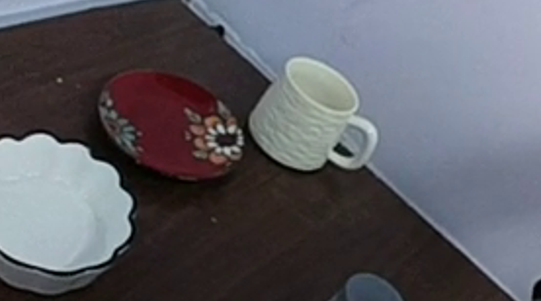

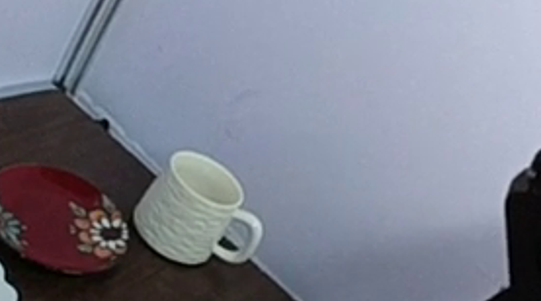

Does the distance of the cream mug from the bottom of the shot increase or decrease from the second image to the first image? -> increase
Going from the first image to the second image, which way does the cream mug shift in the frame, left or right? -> left
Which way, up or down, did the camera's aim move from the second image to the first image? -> down
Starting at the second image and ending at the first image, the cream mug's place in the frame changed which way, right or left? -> right
